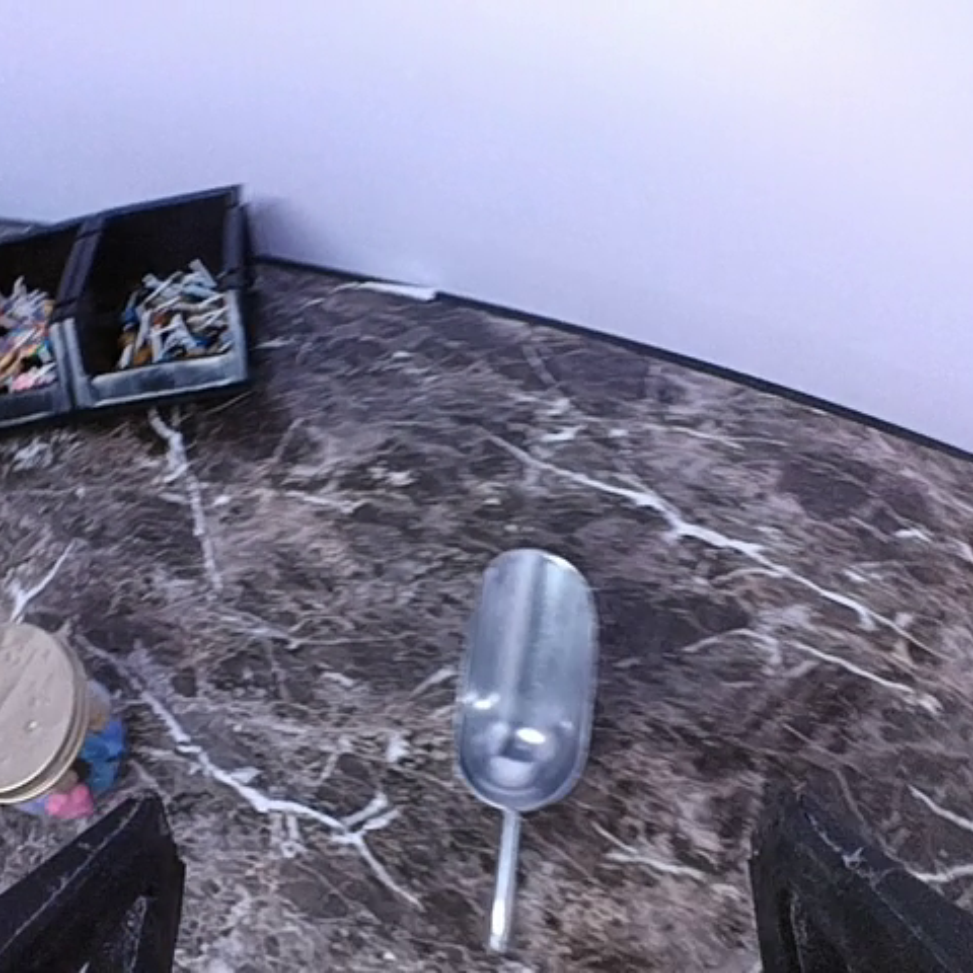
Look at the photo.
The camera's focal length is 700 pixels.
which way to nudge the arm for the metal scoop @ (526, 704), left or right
right
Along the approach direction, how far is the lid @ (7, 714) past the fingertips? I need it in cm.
11.7 cm
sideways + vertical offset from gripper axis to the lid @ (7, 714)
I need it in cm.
left 19.9 cm, down 10.7 cm
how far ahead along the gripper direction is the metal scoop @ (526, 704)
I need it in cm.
15.9 cm
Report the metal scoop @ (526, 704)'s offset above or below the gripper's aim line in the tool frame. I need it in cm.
down 12.1 cm
